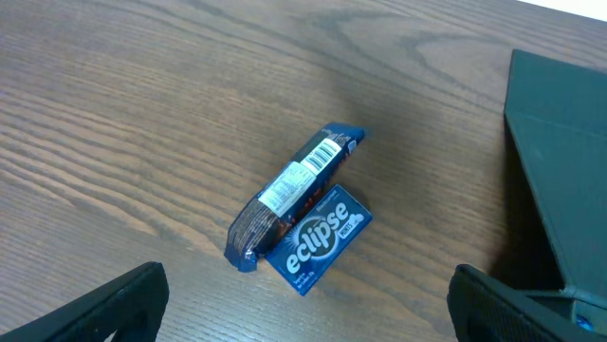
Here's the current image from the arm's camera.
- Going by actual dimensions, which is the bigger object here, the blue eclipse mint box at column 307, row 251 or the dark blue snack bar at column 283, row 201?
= dark blue snack bar
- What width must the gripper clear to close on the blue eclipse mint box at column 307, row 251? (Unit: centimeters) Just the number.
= 3.5
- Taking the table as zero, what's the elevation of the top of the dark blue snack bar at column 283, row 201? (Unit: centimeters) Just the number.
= 2.8
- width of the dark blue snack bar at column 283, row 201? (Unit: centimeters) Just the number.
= 3.4
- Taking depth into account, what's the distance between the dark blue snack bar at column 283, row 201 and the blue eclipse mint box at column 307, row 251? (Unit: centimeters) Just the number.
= 3.9
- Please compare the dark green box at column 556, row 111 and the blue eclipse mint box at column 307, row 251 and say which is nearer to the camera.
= blue eclipse mint box
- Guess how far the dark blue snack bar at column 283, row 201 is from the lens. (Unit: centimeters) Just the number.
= 22.5
